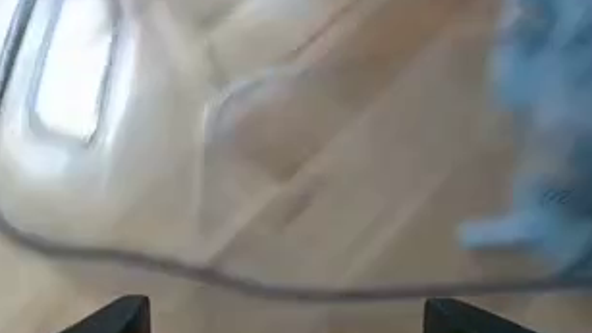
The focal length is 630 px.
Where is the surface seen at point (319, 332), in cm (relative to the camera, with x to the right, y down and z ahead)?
(0.7, 5.2, 19.2)

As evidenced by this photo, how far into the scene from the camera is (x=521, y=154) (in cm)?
22.4

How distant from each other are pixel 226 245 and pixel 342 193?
4.5 cm

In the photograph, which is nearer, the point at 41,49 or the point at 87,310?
the point at 87,310

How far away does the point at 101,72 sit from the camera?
286mm

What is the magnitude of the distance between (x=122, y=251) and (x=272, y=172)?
0.06 meters

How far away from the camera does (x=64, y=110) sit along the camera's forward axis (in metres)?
0.27

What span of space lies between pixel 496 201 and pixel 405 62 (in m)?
0.07

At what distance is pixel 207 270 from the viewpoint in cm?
21.2

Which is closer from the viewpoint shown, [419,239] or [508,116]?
[419,239]

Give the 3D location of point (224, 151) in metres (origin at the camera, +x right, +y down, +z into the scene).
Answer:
(-0.028, -0.006, 0.245)

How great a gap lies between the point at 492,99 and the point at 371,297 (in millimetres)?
93

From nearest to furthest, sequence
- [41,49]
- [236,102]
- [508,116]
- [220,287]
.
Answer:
[220,287] → [508,116] → [236,102] → [41,49]

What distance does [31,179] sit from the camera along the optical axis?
250mm

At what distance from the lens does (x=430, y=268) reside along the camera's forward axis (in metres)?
0.20

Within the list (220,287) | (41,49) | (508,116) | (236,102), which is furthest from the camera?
(41,49)

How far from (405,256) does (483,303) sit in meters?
0.03

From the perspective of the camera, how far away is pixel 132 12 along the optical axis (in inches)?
12.27

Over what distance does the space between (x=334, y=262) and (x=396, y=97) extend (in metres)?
0.08

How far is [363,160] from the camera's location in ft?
0.76

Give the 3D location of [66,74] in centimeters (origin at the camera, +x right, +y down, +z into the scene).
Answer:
(-10.8, -4.3, 28.9)

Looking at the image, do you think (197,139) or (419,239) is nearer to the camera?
(419,239)

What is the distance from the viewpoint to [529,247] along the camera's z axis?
0.20 m
